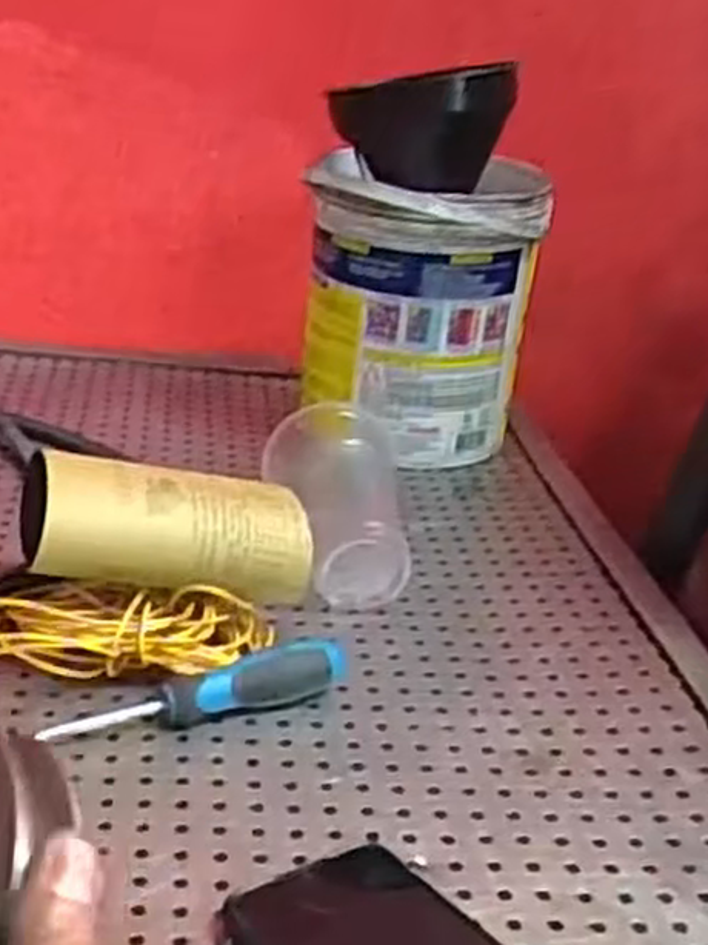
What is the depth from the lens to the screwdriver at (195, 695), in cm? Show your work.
Edges: (36, 740), (343, 649)
Real size parallel to the image plane ≈ 15.7 cm
Size in pixels = √((343 - 36)² + (740 - 649)²) = 320 px
Focal length ≈ 1150 px
Distance = focal length · real size / size in pixels = 1150 · 15.7 / 320 = 56.4 cm
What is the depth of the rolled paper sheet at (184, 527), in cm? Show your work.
Edges: (20, 509), (314, 549)
Real size parallel to the image plane ≈ 15.4 cm
Size in pixels = √((314 - 20)² + (549 - 509)²) = 297 px
Distance = focal length · real size / size in pixels = 1150 · 15.4 / 297 = 59.6 cm
